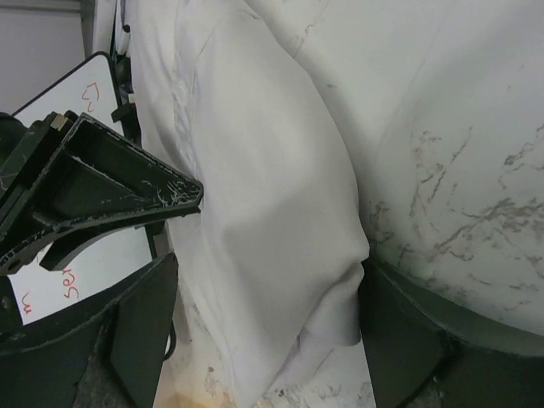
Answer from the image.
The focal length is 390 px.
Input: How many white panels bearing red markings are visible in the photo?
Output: One panel
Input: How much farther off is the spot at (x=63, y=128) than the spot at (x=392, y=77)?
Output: 4.0 inches
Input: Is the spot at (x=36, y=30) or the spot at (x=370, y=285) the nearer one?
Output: The spot at (x=370, y=285)
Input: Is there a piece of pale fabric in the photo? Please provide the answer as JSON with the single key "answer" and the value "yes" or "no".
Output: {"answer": "yes"}
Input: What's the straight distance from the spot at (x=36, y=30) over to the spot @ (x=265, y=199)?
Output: 31.7 inches
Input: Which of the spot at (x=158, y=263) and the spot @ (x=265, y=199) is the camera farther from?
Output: The spot @ (x=265, y=199)
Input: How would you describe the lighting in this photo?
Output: The lighting is rather dim and muted, with soft shadows across the scene.
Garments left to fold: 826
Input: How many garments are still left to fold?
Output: There are 826 garments left to fold.
